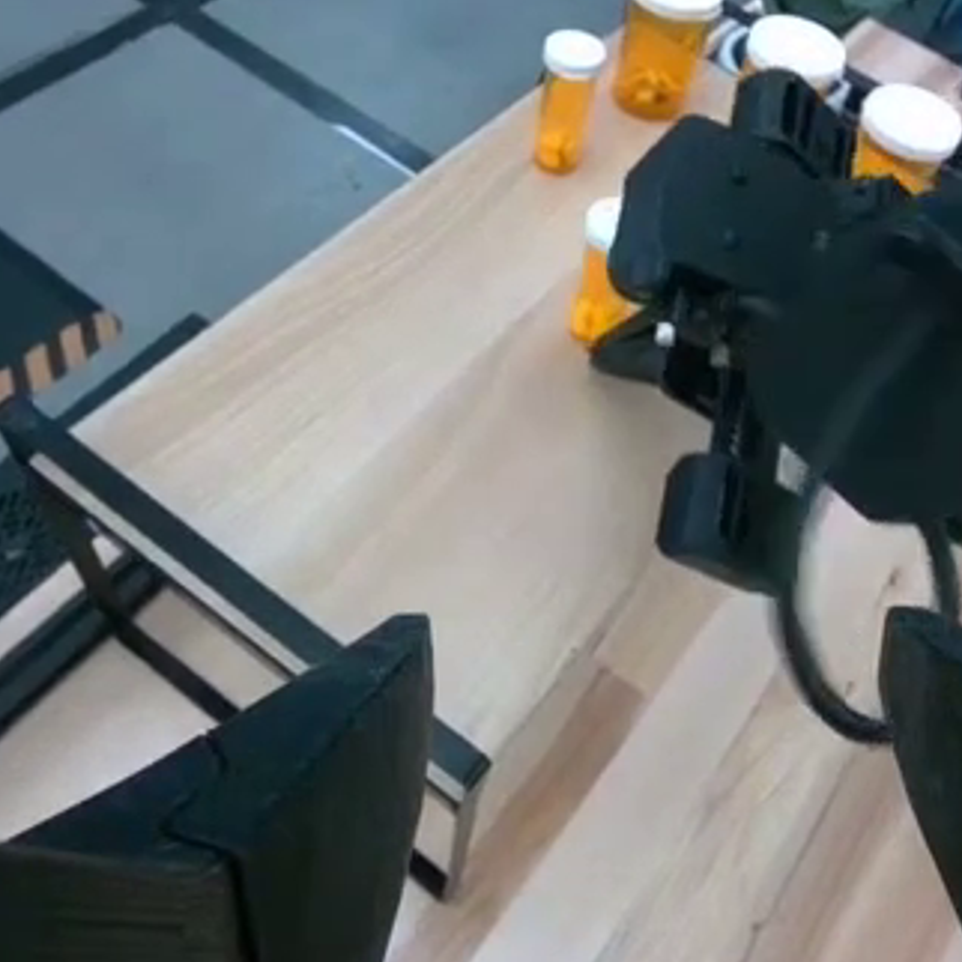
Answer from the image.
How far across, left or right, is the white cap at [673, 1] from the jaws? Round it.
Answer:
right: 0.04 metres
fingers to the small orange bottle at [575, 49] how far
Round it.
Answer:
0.38 metres
By how much should the gripper move forward to bring its tips level with the white cap at [673, 1]? Round it.
Answer:
0.40 metres
